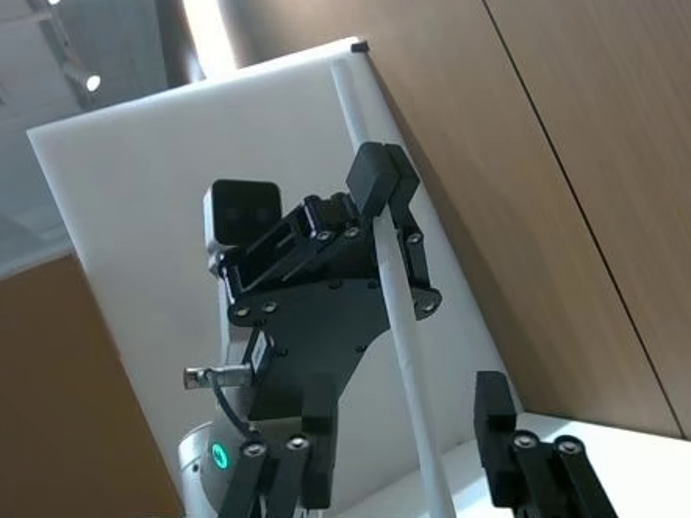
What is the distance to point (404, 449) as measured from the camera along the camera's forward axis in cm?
91.8

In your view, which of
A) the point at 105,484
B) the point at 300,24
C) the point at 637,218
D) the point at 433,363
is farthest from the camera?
the point at 300,24

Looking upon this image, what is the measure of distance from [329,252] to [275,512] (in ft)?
0.320

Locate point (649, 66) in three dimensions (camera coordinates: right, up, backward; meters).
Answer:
(0.262, 0.166, -0.516)

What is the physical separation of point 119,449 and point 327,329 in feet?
2.342

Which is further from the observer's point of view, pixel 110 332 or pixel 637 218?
pixel 110 332

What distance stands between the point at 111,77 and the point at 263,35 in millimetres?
2392

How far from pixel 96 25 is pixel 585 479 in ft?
11.654

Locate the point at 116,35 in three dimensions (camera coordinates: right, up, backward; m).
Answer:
(-1.217, 1.191, -3.295)

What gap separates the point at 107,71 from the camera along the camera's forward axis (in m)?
3.502

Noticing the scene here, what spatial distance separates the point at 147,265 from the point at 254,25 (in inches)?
36.30

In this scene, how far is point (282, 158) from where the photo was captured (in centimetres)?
94.0

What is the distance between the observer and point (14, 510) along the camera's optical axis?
80.3 centimetres

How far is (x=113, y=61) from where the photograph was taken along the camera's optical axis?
3455 mm

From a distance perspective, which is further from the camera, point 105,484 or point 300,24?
point 300,24

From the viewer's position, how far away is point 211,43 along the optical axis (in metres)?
2.117

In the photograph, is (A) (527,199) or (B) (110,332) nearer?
(A) (527,199)

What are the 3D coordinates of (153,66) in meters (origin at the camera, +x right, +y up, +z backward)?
(-1.125, 1.133, -3.645)

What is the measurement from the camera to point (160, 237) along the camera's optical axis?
0.869m

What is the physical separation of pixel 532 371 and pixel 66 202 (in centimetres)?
71.3

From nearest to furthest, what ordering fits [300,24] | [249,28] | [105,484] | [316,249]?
[316,249]
[105,484]
[300,24]
[249,28]

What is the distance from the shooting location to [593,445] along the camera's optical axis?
751mm

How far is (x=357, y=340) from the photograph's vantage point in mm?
255
